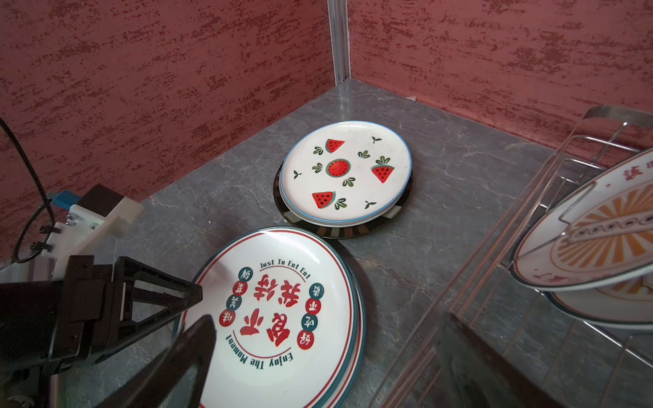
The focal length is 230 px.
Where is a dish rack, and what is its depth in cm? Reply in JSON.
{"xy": [588, 363], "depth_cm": 21.1}
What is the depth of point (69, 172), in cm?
40.5
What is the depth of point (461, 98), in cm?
47.1
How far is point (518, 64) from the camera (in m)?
0.37
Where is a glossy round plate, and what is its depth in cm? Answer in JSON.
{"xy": [345, 169], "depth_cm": 37.4}
